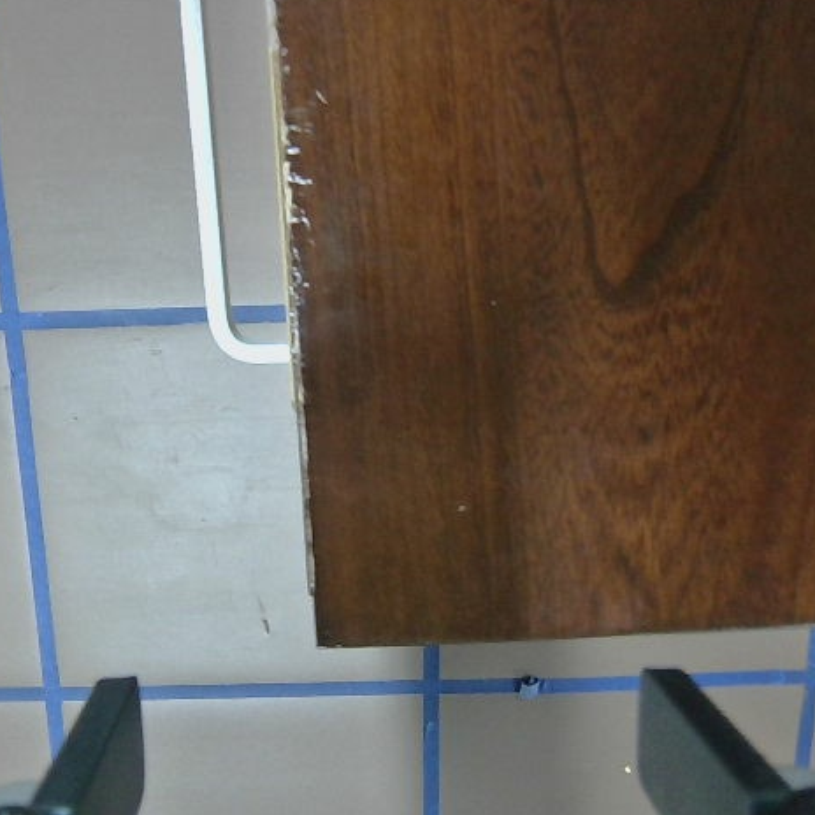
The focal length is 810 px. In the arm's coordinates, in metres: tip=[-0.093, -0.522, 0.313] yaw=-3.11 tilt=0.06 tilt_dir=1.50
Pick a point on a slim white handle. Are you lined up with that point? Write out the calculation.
Slim white handle: pixel (252, 352)
Spot straight below the gripper: (362, 513)
Offset right in the image ≈ -0.040 m
Offset up in the image ≈ 0.048 m
Image right, in the arm's axes = (cos(yaw), sin(yaw)) = (cos(-3.11), sin(-3.11)) = (-1.000, -0.032)
Image up, in the arm's axes = (-sin(yaw), cos(yaw)) = (0.032, -1.000)
Move = offset right × image right + offset up × image up = -0.040 × (-1.000, -0.032) + 0.048 × (0.032, -1.000) = (0.042, -0.047) m
New position = tip + move = (-0.093, -0.522) + (0.042, -0.047) = (-0.051, -0.569) m
Length of the move = √(0.042² + (-0.047)²) = 0.063 m
Lined up (within 0.02 m)? 0.063 ≥ 0.02, so no
